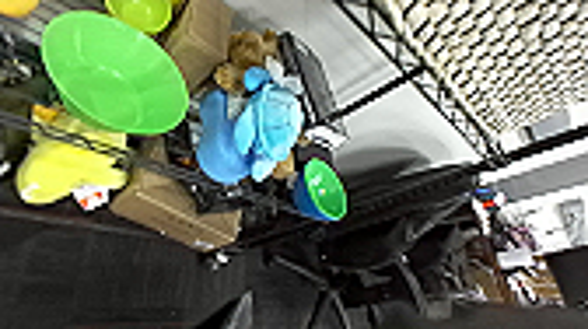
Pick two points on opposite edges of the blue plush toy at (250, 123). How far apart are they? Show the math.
Physical span ≈ 21.8 cm
Opposite edges: (201, 166), (289, 91)
Span in pixels = √((289 − 201)² + (166 − 91)²) = 116 px
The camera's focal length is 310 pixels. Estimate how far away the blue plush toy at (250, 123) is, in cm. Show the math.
Distance = focal length × physical span / span in pixels = 310 × 21.8 / 116 = 58.3 cm
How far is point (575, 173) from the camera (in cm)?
167.4
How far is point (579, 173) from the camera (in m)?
1.678
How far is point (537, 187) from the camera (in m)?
1.823
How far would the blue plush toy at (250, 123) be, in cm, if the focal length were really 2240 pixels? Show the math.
Distance = focal length × physical span / span in pixels = 2240 × 21.8 / 116 = 421.0 cm
